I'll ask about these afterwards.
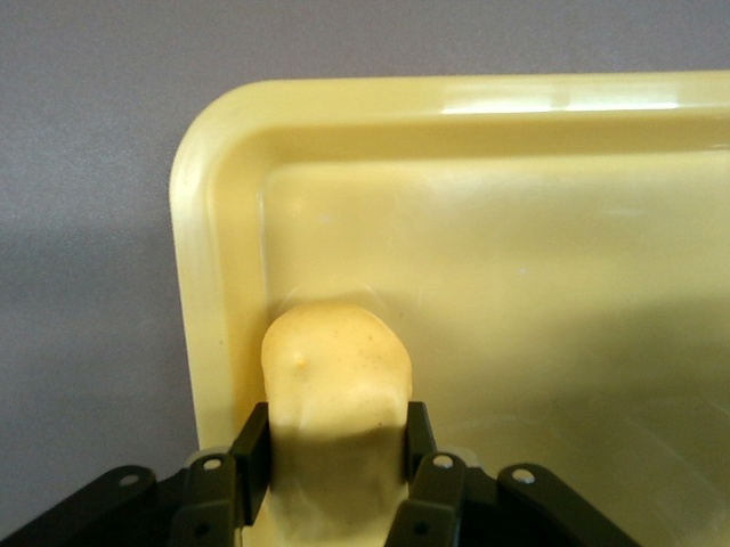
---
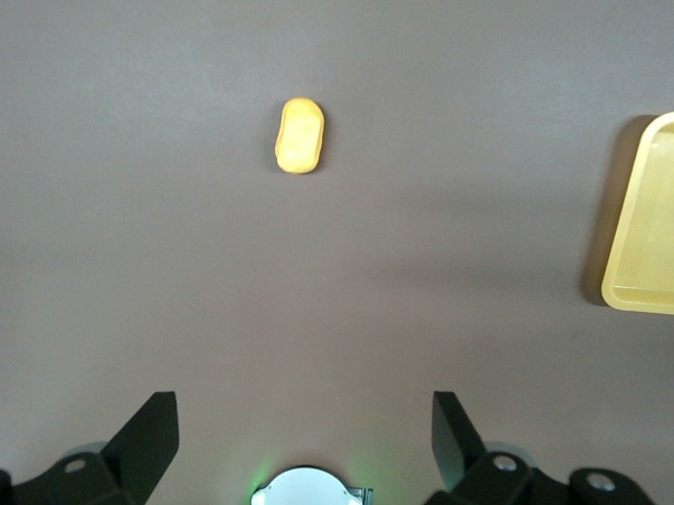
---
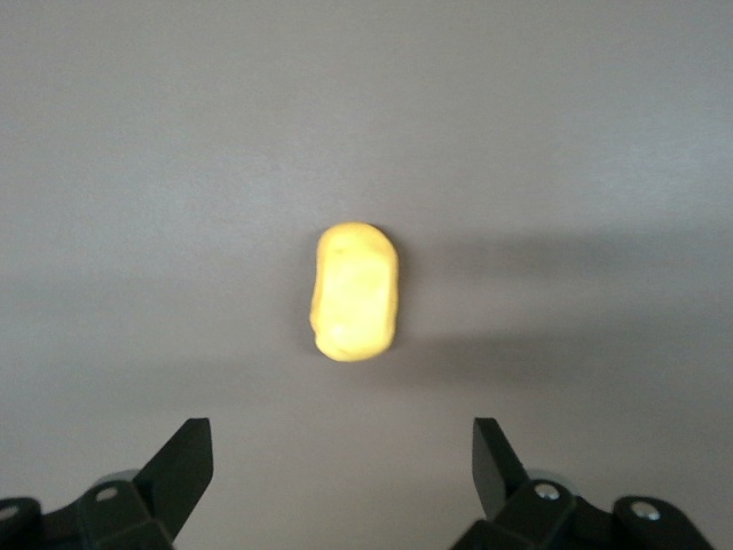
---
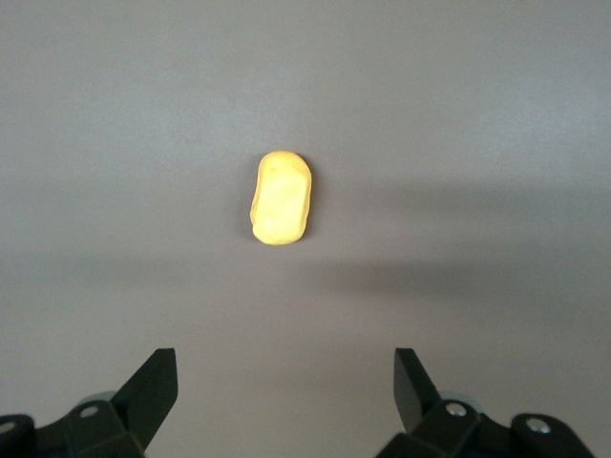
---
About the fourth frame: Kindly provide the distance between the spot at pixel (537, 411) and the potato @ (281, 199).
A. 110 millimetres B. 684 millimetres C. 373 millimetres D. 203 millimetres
C

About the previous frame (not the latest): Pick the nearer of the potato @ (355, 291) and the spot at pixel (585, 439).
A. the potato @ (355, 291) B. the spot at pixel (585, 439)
A

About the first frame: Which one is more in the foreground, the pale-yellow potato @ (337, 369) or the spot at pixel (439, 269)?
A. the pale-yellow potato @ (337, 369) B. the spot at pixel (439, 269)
A

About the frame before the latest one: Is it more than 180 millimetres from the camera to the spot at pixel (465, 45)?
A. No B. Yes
B

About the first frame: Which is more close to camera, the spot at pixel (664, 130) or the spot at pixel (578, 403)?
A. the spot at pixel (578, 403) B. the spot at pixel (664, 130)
B

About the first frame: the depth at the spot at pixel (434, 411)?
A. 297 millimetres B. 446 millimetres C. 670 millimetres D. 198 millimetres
D

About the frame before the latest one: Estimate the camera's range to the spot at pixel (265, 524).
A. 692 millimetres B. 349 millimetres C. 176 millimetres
B

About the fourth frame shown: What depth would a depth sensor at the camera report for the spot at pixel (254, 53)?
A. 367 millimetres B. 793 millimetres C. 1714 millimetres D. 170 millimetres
A

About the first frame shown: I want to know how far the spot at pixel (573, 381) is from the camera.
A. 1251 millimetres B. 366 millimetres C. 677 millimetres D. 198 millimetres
D

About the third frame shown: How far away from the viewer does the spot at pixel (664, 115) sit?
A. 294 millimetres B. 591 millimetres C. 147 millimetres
A

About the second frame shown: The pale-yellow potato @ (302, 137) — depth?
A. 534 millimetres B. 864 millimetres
A

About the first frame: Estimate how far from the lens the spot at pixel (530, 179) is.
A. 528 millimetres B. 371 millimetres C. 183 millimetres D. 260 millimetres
C

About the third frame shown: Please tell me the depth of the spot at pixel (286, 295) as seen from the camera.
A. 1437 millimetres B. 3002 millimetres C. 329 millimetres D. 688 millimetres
C

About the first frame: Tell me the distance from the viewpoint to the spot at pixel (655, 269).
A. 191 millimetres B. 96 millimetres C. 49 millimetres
A

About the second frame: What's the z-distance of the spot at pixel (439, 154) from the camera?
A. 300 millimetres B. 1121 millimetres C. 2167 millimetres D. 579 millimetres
D

